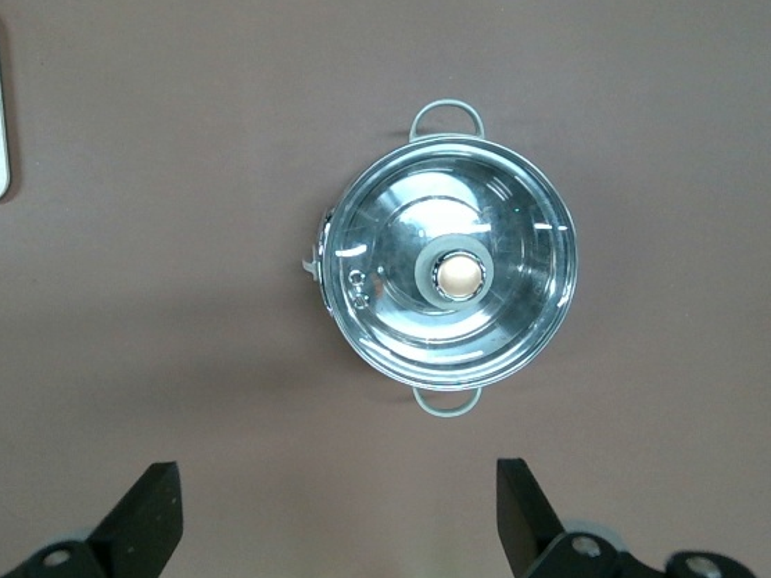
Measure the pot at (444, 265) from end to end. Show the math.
True size ≈ 25.4 cm
Edges: (362, 356), (537, 169)
Size in pixels = √((537 - 362)² + (356 - 169)²) = 256 px
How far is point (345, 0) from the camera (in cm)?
59.2
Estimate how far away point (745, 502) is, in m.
0.679
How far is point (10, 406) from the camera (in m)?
0.651
